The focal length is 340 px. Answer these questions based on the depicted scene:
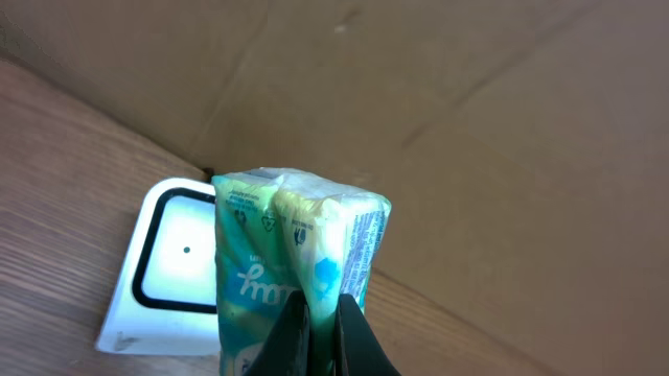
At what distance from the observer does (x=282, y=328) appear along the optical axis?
0.07 meters

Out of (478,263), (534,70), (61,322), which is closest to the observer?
(534,70)

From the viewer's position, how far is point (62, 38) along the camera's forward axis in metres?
0.29

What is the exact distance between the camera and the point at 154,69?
28.7 centimetres

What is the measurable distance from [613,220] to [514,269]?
0.11 m

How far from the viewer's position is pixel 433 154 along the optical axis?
0.919 feet

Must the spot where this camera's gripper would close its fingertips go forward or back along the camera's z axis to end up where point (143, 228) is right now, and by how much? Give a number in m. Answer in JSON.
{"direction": "forward", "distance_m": 0.134}

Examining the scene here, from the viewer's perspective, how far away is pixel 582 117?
225mm

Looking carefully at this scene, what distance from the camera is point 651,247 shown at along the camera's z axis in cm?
29.6

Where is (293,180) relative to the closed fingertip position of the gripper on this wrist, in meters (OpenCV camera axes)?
(-0.011, -0.037, 0.006)

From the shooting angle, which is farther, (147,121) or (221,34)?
(147,121)

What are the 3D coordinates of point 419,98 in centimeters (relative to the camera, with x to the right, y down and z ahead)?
(6.4, -6.4, 24.5)

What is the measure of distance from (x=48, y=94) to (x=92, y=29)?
8.8 cm

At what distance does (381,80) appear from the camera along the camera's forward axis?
9.54 inches

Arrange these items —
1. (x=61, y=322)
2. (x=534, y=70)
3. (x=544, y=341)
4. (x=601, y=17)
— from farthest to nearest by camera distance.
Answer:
(x=544, y=341), (x=61, y=322), (x=534, y=70), (x=601, y=17)

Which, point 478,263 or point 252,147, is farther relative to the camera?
point 478,263

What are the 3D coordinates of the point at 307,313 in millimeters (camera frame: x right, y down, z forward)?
(-6, 31, 82)

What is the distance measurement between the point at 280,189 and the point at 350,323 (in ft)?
0.13

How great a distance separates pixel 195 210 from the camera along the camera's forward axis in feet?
0.81

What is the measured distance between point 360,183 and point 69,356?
10.34 inches

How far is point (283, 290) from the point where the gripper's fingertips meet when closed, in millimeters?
14

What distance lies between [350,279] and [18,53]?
0.40 meters

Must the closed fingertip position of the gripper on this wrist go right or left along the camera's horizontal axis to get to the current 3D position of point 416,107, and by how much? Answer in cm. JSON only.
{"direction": "right", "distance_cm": 6.3}

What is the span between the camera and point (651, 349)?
16.65 inches

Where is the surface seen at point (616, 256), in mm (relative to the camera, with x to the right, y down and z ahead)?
(269, 66, 316)

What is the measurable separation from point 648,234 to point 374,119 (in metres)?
0.26

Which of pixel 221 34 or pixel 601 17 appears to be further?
pixel 221 34
